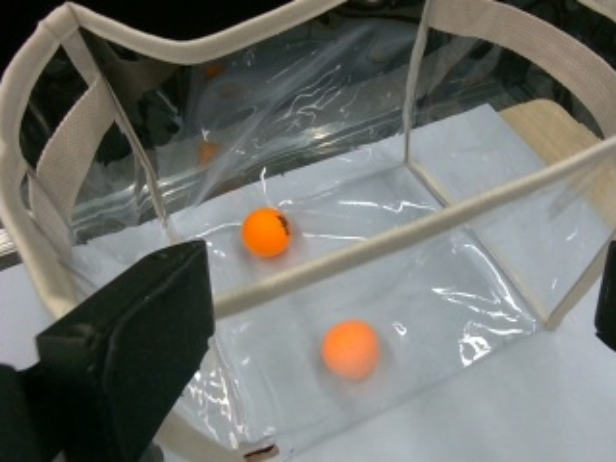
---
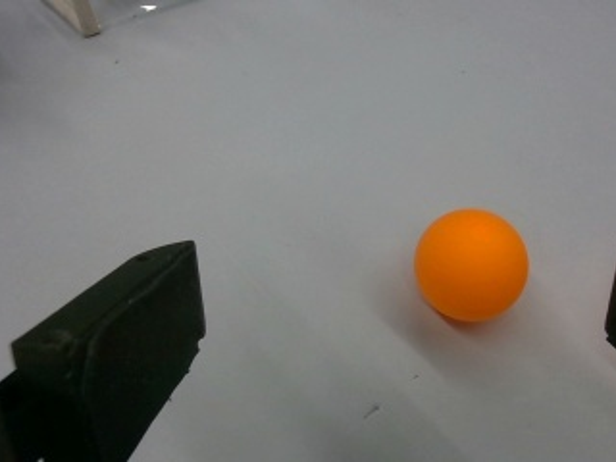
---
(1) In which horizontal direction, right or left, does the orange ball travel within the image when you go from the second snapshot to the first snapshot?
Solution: left
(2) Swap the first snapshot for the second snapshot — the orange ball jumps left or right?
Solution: right
